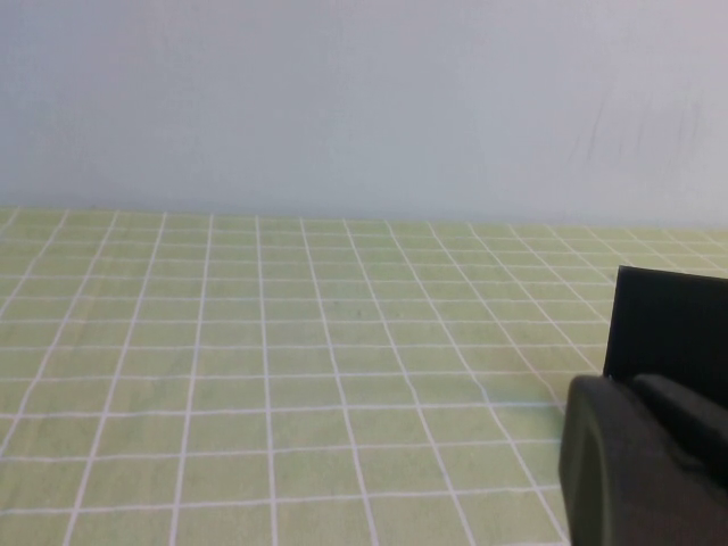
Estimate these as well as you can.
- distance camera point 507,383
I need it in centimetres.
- 50.2 cm
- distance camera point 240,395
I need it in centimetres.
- 46.6 cm
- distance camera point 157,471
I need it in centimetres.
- 39.4 cm
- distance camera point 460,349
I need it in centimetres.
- 54.3 cm
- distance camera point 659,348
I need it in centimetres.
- 42.9 cm
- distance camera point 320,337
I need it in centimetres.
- 54.6 cm
